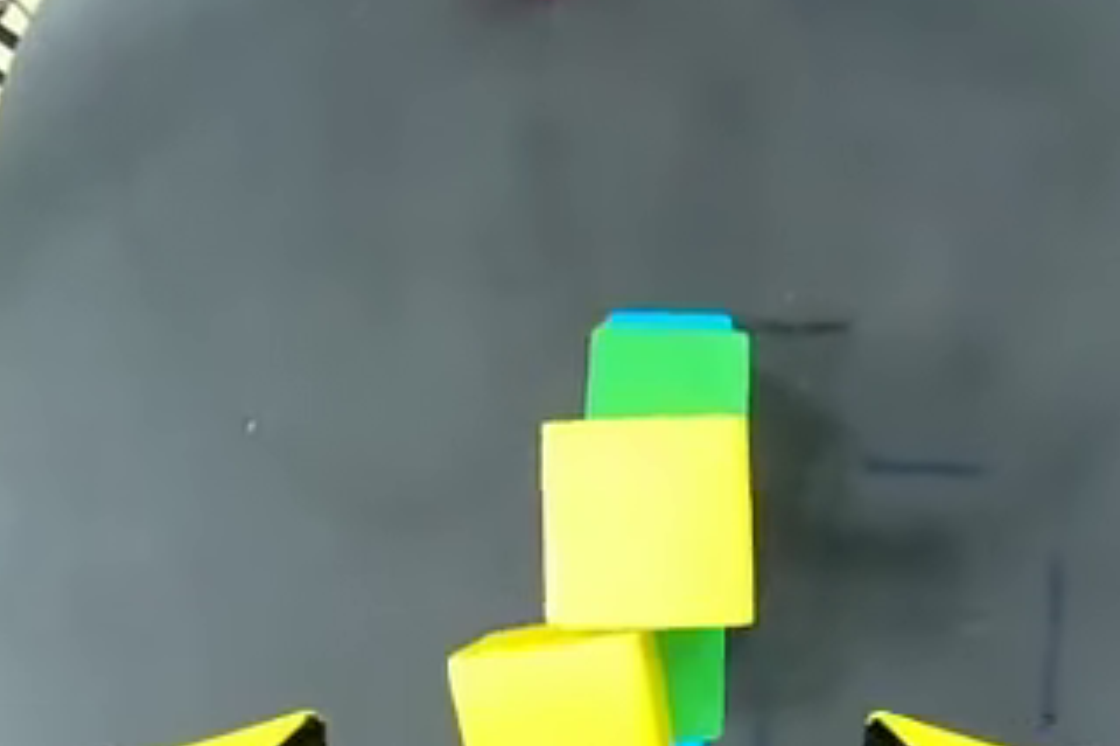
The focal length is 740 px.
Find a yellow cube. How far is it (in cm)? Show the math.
Location: (649, 499)
Edge pixels: (643, 417), (650, 627)
Size in the image = √((650 − 643)² + (627 − 417)²) = 210 px
True size ≈ 3.0 cm
Distance from the camera = focal length × true size ÷ size in the image = 740 × 3.0 ÷ 210 = 10.6 cm
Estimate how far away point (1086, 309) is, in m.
0.185
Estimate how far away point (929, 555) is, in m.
0.185
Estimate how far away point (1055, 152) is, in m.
0.189
